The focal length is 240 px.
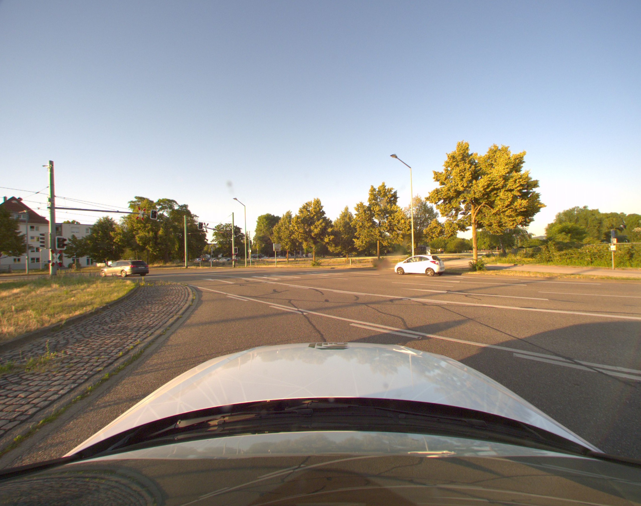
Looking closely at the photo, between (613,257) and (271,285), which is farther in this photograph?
(613,257)

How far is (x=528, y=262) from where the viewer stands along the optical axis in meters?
24.2

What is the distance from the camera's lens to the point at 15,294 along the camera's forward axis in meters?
9.40

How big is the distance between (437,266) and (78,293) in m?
18.6

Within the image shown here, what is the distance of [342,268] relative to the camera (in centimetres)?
2759

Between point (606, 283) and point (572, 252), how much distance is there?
1433cm

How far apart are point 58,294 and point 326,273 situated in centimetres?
1505

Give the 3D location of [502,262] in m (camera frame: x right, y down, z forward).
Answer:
(18.04, 1.09, 24.44)

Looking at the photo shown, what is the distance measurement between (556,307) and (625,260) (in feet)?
70.9

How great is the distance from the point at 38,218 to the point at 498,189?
3878 inches

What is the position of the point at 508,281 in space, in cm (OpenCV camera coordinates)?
(1010, 160, 1318)

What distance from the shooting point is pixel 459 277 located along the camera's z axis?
15.2 m

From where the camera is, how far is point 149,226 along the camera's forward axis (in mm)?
38397

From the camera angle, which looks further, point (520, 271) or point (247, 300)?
point (520, 271)

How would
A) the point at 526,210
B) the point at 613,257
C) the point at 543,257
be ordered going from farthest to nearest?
1. the point at 543,257
2. the point at 613,257
3. the point at 526,210

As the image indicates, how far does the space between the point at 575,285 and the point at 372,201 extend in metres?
17.3

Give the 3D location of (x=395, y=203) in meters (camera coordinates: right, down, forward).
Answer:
(8.13, -5.42, 27.58)

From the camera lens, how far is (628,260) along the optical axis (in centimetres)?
1919

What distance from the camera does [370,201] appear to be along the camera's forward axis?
2584 cm

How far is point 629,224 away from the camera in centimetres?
6866

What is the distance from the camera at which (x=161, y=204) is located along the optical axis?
151ft

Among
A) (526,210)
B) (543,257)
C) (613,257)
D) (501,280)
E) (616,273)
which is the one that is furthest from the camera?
(543,257)

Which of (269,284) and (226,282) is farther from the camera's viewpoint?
(226,282)
